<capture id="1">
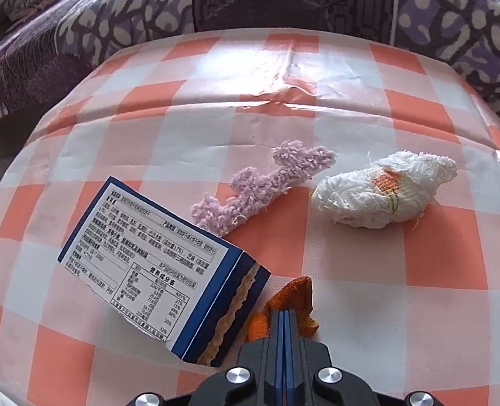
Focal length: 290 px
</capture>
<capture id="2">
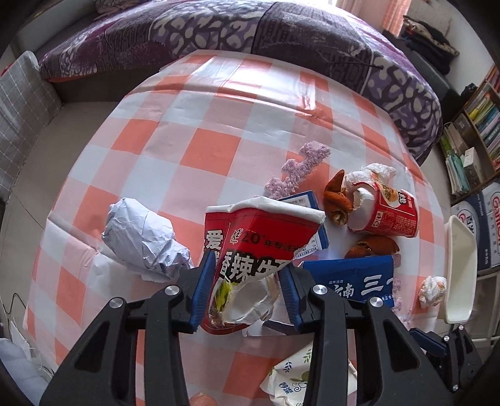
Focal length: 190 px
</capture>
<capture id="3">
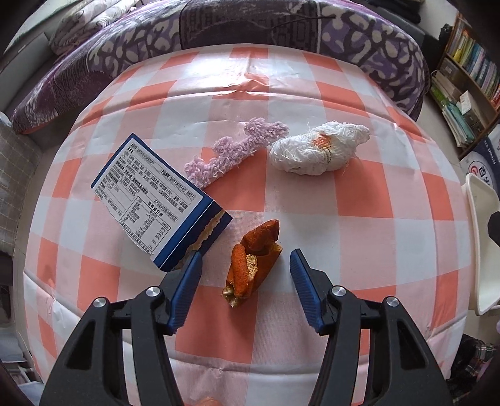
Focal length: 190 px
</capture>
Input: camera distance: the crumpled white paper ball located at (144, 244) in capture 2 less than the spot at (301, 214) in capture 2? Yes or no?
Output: no
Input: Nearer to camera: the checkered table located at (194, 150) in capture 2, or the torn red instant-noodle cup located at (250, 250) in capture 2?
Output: the torn red instant-noodle cup
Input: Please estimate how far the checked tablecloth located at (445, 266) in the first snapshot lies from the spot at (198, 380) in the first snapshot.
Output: approximately 146 millimetres
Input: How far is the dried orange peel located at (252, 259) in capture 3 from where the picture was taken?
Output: approximately 111 millimetres
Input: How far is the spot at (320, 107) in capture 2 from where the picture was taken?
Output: approximately 245 millimetres
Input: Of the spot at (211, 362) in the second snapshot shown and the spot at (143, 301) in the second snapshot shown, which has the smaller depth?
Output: the spot at (143, 301) in the second snapshot shown
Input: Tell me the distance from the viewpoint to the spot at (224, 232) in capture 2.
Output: approximately 115 millimetres
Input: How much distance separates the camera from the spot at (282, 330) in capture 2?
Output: approximately 143 millimetres
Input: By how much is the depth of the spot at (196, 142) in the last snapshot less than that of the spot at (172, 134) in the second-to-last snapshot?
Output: 53 millimetres
